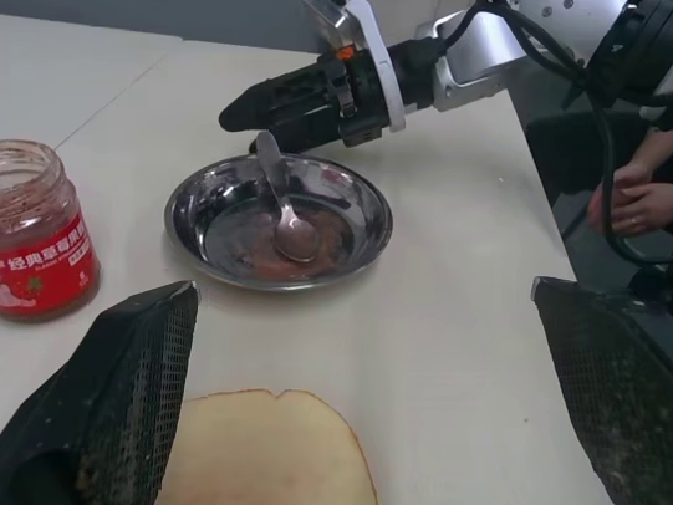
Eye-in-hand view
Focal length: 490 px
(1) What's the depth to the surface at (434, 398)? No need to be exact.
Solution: 23 centimeters
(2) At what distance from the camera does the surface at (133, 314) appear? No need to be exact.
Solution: 7 centimeters
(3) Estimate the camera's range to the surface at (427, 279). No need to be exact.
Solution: 30 centimeters
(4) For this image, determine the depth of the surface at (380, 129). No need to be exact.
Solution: 33 centimeters
